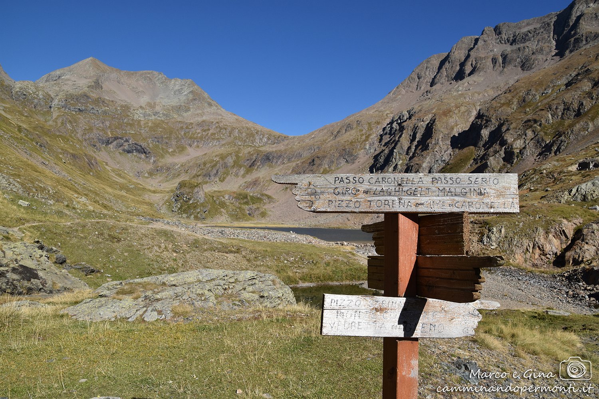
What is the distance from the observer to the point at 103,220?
36.0 meters

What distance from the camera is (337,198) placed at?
4.43 meters

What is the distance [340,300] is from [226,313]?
1469cm

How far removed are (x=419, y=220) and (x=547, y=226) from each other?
4887 cm

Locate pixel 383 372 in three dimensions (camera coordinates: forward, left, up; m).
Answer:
(4.29, -1.15, -2.36)

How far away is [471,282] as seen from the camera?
348cm

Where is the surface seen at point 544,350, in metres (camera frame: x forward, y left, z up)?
(13.51, -10.54, -6.52)

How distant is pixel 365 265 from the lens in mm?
42719

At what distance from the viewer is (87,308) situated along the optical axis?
15.7 meters

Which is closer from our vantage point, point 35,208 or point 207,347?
point 207,347

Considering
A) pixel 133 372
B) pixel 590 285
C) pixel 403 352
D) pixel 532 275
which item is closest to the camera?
pixel 403 352

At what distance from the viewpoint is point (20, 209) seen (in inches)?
1293

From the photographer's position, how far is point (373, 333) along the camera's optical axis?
3.90m

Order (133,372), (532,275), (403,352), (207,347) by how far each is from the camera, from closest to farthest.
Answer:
(403,352), (133,372), (207,347), (532,275)

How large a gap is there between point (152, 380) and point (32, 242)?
2474 cm

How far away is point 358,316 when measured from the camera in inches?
154

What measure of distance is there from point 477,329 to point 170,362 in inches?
603

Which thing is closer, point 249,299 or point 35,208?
point 249,299

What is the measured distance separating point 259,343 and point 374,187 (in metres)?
9.61

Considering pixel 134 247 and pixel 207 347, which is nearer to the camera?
pixel 207 347

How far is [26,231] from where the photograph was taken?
27.2 m

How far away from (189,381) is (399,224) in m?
7.63

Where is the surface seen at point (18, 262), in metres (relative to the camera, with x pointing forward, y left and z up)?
(20.38, 18.21, -4.11)
